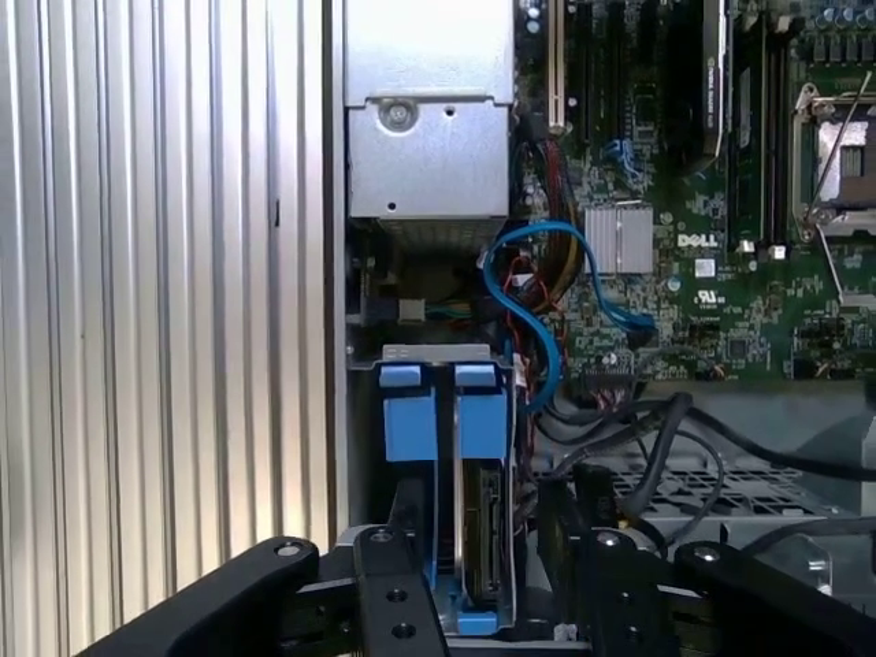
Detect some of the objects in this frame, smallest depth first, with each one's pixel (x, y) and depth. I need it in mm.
black cable: [753, 548], 264 mm
black cable: [715, 494], 278 mm
black cable: [805, 464], 306 mm
silver heatsink: [620, 238], 348 mm
green motherboard: [735, 279], 356 mm
black cable: [598, 444], 358 mm
black cable: [596, 422], 366 mm

